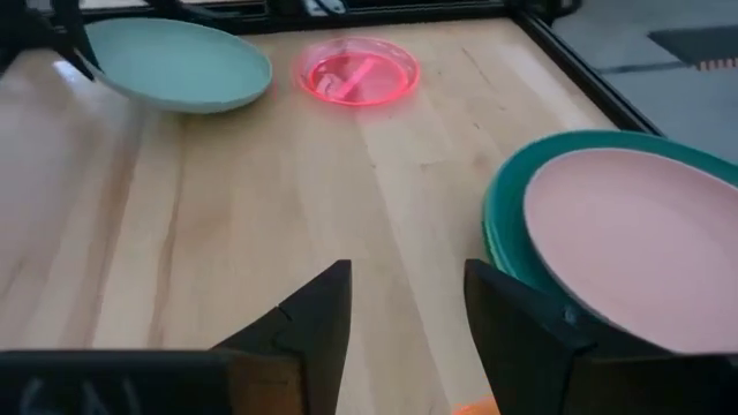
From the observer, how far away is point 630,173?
33.1 cm

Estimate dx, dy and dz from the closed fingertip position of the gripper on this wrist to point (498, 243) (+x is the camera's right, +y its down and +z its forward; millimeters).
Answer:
(82, 7, 161)

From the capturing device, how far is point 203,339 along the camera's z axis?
0.872 feet

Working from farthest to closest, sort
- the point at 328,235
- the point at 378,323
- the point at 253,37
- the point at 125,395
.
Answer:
the point at 253,37 → the point at 328,235 → the point at 378,323 → the point at 125,395

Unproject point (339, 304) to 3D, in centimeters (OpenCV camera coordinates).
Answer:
(-0.7, 2.1, 8.2)

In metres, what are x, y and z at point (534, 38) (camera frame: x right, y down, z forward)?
(0.252, -0.263, 0.572)

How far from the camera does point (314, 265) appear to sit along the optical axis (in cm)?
30.7

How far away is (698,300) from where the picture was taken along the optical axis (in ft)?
0.88

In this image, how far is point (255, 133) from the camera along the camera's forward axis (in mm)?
411

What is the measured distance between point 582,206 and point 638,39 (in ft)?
9.25

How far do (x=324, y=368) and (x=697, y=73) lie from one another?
298.1 cm

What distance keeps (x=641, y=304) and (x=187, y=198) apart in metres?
0.39

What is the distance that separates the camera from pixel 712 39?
2.42 m

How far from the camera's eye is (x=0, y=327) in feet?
0.88

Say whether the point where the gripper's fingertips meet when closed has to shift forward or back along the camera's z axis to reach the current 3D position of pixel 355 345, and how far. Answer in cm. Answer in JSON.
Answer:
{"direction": "forward", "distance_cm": 15.8}

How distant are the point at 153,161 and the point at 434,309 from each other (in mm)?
310

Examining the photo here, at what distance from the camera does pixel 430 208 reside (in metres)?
0.35

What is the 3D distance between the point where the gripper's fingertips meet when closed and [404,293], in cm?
19.2

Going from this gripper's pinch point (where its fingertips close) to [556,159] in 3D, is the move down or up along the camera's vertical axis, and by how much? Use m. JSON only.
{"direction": "up", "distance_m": 0.061}

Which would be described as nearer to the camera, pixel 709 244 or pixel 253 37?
pixel 709 244

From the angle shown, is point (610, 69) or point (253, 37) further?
point (610, 69)

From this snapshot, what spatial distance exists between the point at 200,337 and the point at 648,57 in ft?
9.48

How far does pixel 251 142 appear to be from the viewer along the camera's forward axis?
402 mm

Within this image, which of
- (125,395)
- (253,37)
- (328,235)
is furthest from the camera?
(253,37)

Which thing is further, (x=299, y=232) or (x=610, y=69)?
(x=610, y=69)

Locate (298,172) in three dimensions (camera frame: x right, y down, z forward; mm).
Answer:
(-73, -37, 375)

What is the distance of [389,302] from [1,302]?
292 mm
